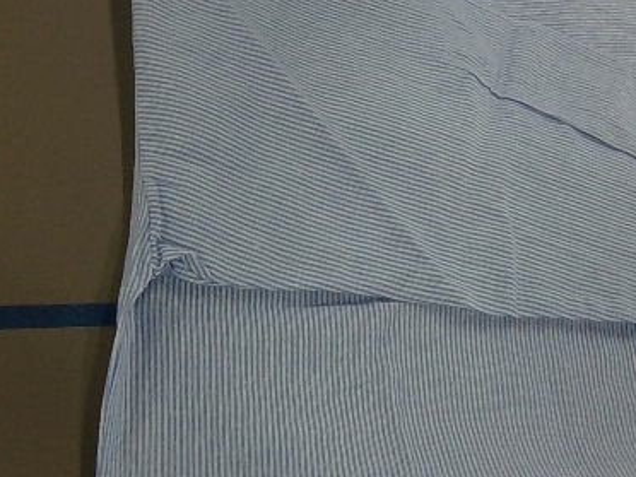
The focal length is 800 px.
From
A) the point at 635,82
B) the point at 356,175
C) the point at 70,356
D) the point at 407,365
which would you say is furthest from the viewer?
the point at 635,82

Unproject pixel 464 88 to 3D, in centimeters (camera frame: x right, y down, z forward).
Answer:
(7.8, -8.0, 42.2)

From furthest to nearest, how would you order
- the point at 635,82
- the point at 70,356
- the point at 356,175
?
the point at 635,82 → the point at 356,175 → the point at 70,356

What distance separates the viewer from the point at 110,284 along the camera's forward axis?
0.34 meters

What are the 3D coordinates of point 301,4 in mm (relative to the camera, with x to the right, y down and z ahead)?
(-9, -124, 422)

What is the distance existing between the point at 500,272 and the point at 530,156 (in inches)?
2.79

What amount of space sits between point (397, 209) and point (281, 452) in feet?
0.42

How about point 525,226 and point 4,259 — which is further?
point 525,226

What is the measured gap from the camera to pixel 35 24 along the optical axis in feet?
1.26

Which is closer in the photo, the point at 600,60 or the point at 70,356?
the point at 70,356

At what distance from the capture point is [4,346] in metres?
0.33

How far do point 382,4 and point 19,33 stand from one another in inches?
7.33

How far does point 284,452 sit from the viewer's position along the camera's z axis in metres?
0.33

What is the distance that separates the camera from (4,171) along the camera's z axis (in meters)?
0.35

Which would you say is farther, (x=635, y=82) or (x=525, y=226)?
(x=635, y=82)

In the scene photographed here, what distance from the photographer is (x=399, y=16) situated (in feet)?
1.42

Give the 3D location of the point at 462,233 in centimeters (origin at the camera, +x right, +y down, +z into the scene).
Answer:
(7.1, -0.3, 39.0)

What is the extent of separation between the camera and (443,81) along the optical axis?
42.0 cm

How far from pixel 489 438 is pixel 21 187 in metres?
0.23

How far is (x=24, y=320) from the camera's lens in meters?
0.33

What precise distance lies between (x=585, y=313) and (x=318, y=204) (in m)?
0.14

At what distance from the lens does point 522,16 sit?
455 mm

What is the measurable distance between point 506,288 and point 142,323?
17.2cm
